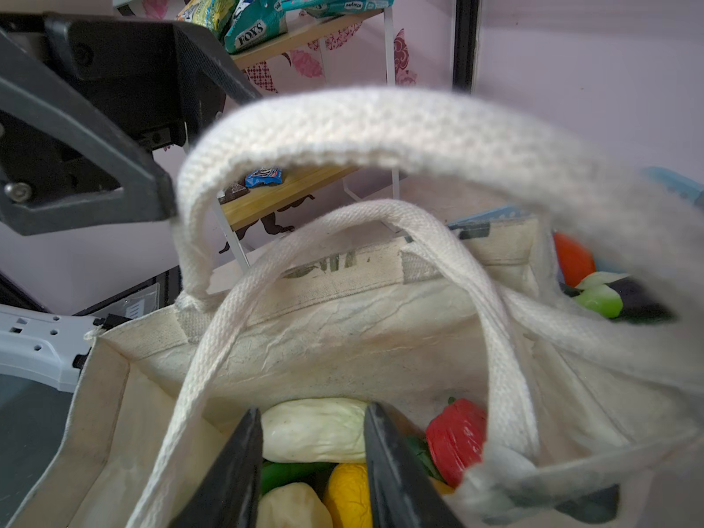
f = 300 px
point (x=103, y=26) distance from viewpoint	105 millimeters
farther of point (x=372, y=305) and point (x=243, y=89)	point (x=372, y=305)
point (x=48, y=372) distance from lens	275 millimeters
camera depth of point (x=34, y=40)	95 millimeters
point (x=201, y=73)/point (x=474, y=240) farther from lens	point (x=474, y=240)
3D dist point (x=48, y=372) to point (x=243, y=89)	357 millimeters
